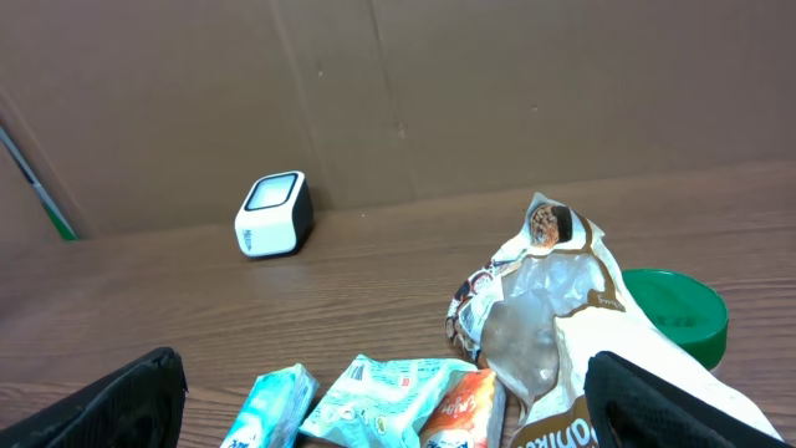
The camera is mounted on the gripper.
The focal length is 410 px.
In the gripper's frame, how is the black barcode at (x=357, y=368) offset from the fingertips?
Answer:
0.030 metres left; 0.165 metres down; 0.169 metres forward
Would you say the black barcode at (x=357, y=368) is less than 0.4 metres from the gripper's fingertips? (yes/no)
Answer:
yes
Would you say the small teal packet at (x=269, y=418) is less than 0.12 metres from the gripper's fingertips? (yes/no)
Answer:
no
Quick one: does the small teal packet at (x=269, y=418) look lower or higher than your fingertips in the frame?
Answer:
lower
